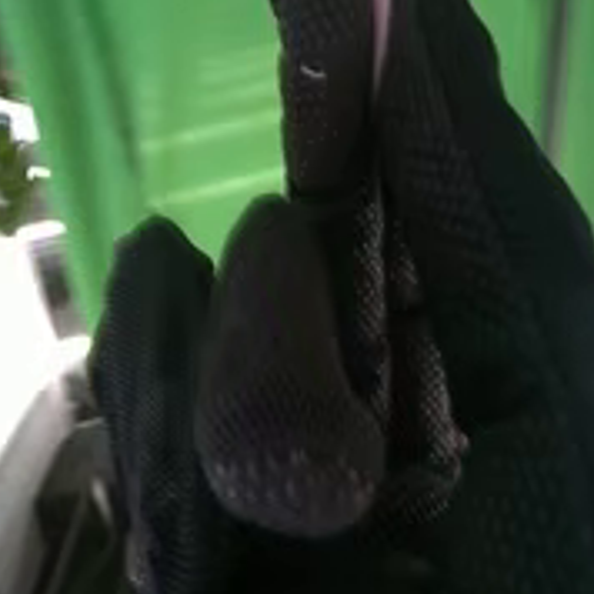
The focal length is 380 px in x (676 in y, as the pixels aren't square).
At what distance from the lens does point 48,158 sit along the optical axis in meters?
1.15

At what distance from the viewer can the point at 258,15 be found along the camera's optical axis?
1.12m

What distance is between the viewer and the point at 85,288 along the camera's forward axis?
1.26 metres

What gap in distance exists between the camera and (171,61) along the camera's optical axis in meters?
1.14

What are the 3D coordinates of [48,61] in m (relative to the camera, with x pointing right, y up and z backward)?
(-0.728, 0.388, -1.099)

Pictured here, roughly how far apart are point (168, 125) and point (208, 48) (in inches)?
7.33

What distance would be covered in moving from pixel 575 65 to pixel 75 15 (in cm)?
149.6

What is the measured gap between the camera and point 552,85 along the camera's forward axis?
111.8 cm

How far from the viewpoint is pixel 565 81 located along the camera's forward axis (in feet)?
3.67

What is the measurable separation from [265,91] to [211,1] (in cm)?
21.5

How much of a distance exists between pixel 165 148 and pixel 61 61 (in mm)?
320

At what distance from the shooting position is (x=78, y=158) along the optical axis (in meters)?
1.18

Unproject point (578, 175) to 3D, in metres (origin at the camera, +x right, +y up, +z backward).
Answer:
(0.914, 0.222, -1.189)

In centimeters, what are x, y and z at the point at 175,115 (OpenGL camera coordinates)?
(-38.0, 32.0, -117.4)

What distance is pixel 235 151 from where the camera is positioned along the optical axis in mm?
1228

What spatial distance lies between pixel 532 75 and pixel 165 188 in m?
1.18

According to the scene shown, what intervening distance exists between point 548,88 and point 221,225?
106.4cm

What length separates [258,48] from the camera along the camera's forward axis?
3.778 feet
